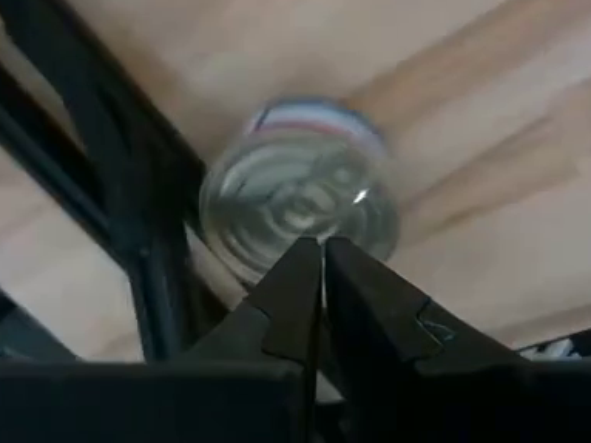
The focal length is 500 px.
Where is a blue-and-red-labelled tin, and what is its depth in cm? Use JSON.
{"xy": [295, 182], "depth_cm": 20.9}
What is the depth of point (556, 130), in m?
0.223
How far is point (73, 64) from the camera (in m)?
0.228
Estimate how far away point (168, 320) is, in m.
0.213
